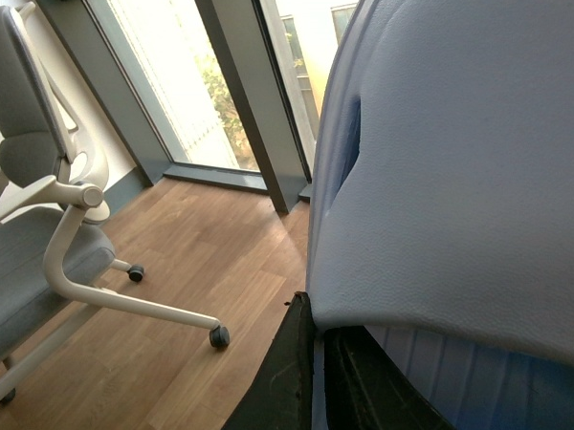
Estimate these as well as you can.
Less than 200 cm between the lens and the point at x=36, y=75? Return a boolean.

true

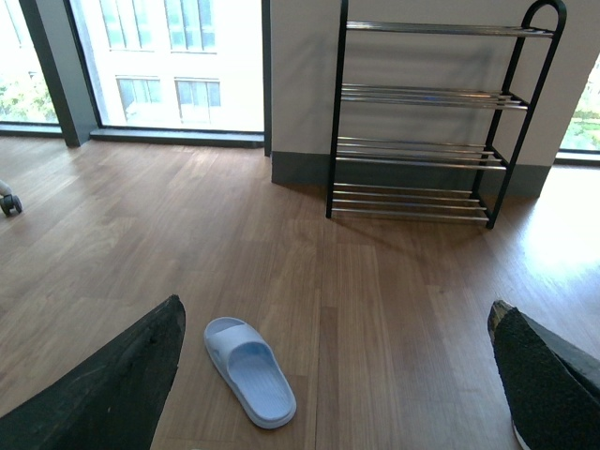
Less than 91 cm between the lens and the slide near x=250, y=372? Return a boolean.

true

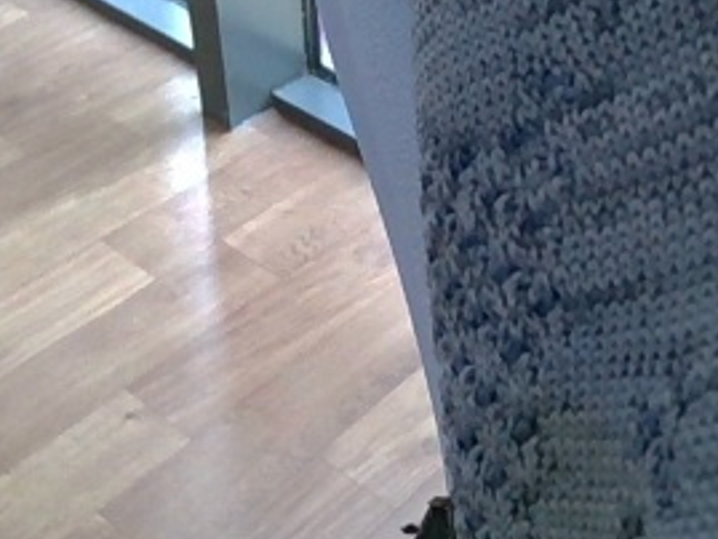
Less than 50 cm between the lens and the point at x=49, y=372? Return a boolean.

false

